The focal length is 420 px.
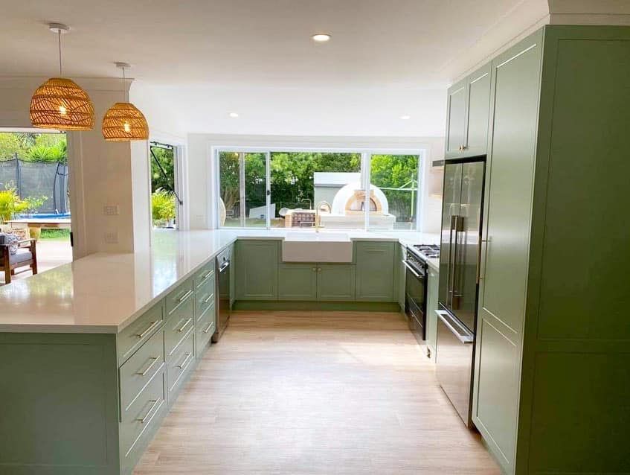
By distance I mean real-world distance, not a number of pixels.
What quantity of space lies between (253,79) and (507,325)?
2.72 metres

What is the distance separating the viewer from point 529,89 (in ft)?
6.37

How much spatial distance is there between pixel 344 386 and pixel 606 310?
1.89 meters

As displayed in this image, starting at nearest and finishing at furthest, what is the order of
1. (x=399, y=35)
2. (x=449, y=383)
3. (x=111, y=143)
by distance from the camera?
(x=399, y=35) → (x=449, y=383) → (x=111, y=143)

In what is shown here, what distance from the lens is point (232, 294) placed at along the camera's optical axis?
4965mm

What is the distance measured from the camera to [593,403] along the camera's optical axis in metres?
2.03

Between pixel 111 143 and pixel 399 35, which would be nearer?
pixel 399 35

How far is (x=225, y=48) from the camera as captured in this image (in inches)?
107

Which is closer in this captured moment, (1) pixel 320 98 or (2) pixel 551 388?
(2) pixel 551 388

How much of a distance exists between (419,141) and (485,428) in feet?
12.9

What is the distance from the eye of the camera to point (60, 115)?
7.51ft

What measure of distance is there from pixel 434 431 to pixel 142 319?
75.0 inches

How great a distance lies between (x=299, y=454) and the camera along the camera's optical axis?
2428 millimetres

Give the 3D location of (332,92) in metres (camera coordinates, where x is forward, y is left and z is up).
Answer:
(4.27, -0.17, 1.45)

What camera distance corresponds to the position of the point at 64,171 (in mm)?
10023

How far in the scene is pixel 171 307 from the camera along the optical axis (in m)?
2.76

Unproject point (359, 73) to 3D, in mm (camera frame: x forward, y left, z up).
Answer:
(3332, -350, 1288)

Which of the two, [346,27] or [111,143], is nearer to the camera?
[346,27]

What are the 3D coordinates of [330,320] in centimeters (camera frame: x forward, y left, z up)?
(485, -18, -95)

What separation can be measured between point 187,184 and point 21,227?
4605 millimetres

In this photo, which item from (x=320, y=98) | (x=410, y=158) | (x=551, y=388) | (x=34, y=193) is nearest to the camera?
(x=551, y=388)

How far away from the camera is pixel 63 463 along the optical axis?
203cm

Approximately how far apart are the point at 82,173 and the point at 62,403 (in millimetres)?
2401
